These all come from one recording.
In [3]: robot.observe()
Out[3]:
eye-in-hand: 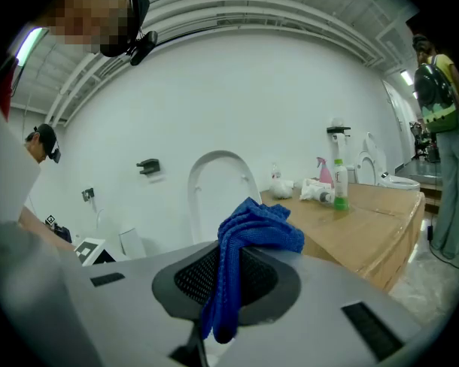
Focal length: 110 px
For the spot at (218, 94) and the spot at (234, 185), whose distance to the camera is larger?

spot at (218, 94)

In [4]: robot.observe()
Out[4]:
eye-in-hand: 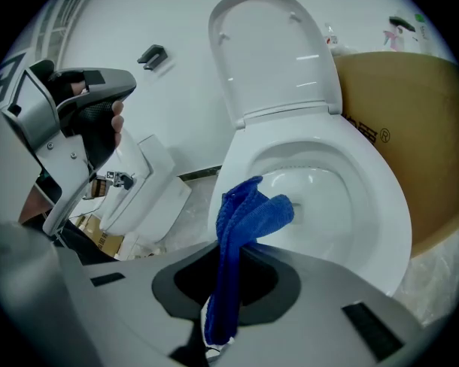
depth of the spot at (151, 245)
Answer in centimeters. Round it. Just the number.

81

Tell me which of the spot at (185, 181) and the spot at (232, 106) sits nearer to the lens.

spot at (232, 106)

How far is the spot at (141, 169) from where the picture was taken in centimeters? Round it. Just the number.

71

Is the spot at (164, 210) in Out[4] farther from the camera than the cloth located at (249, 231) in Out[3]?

yes

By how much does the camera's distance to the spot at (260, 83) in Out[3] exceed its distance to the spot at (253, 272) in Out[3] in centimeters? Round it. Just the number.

78

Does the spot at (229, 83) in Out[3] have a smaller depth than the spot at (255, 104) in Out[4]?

no

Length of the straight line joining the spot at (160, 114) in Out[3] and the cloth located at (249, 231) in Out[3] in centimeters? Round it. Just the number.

123

